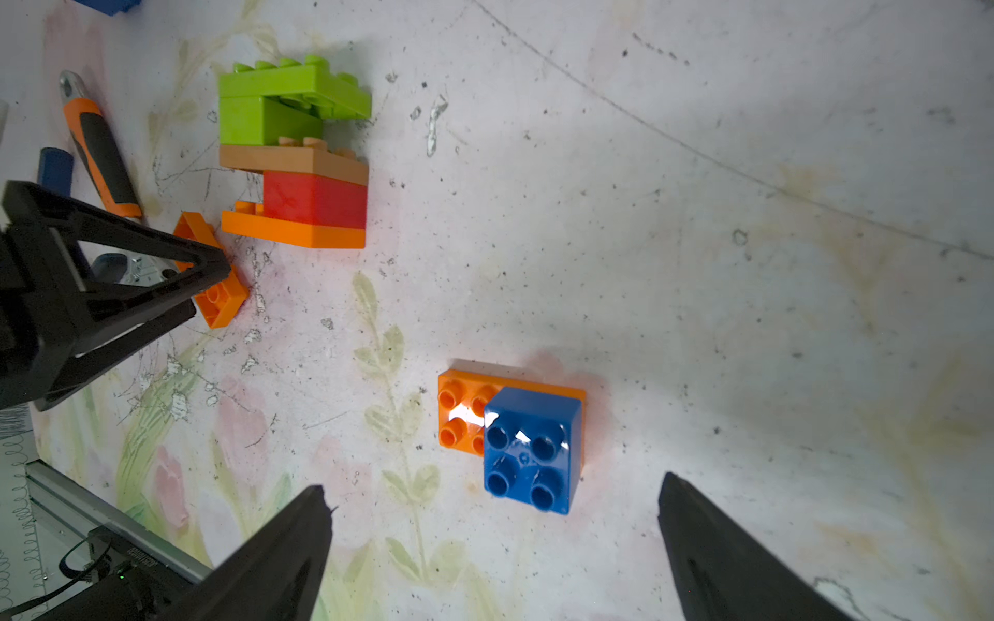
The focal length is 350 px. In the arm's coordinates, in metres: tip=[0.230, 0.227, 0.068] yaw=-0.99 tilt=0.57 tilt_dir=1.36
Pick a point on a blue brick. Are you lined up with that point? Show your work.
Blue brick: at (533, 441)
Going straight down, the gripper lands at: (527, 455)
Gap right in the image ≈ 0.004 m
Gap up in the image ≈ 0.007 m
Image right, in the arm's axes = (cos(yaw), sin(yaw)) = (cos(-0.99), sin(-0.99)) = (0.549, -0.836)
Image up, in the arm's axes = (-sin(yaw), cos(yaw)) = (0.836, 0.549)
Move = gap right × image right + gap up × image up = 0.004 × (0.549, -0.836) + 0.007 × (0.836, 0.549) = (0.008, 0.000) m
Target = tip + move = (0.230, 0.227) + (0.008, 0.000) = (0.238, 0.227) m
Length of the move = √(0.008² + 0.000²) = 0.008 m
Lined up (within 0.02 m)? 0.008 < 0.02, so yes
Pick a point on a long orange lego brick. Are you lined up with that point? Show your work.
Long orange lego brick: at (467, 391)
Going straight down, the gripper lands at: (527, 455)
Gap right in the image ≈ -0.033 m
Gap up in the image ≈ 0.011 m
Image right, in the arm's axes = (cos(yaw), sin(yaw)) = (cos(-0.99), sin(-0.99)) = (0.549, -0.836)
Image up, in the arm's axes = (-sin(yaw), cos(yaw)) = (0.836, 0.549)
Move = gap right × image right + gap up × image up = -0.033 × (0.549, -0.836) + 0.011 × (0.836, 0.549) = (-0.009, 0.034) m
Target = tip + move = (0.230, 0.227) + (-0.009, 0.034) = (0.221, 0.261) m
Length of the move = √((-0.009)² + 0.034²) = 0.035 m
Lined up (within 0.02 m)? 0.035 ≥ 0.02, so no
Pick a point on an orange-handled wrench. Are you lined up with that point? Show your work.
Orange-handled wrench: at (98, 151)
Going straight down, the gripper lands at: (527, 455)
Gap right in the image ≈ -0.332 m
Gap up in the image ≈ 0.140 m
Image right, in the arm's axes = (cos(yaw), sin(yaw)) = (cos(-0.99), sin(-0.99)) = (0.549, -0.836)
Image up, in the arm's axes = (-sin(yaw), cos(yaw)) = (0.836, 0.549)
Move = gap right × image right + gap up × image up = -0.332 × (0.549, -0.836) + 0.140 × (0.836, 0.549) = (-0.065, 0.354) m
Target = tip + move = (0.230, 0.227) + (-0.065, 0.354) = (0.165, 0.581) m
Length of the move = √((-0.065)² + 0.354²) = 0.360 m
Lined up (within 0.02 m)? 0.360 ≥ 0.02, so no
